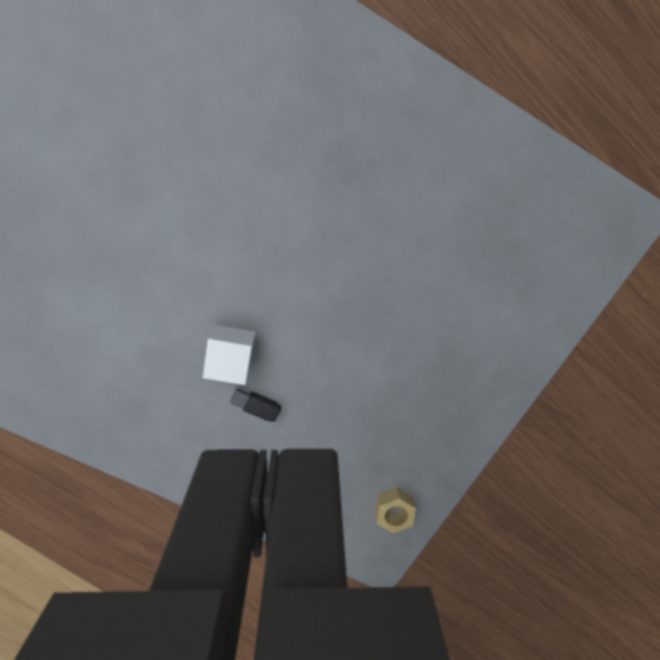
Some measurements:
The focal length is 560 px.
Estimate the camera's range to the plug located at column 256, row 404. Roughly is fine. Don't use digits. forty-five centimetres
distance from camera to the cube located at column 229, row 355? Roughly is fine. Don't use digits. forty-one centimetres
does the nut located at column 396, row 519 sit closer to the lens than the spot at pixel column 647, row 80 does no
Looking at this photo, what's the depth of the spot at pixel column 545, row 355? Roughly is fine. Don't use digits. forty-six centimetres
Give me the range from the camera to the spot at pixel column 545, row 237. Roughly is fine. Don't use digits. forty-two centimetres
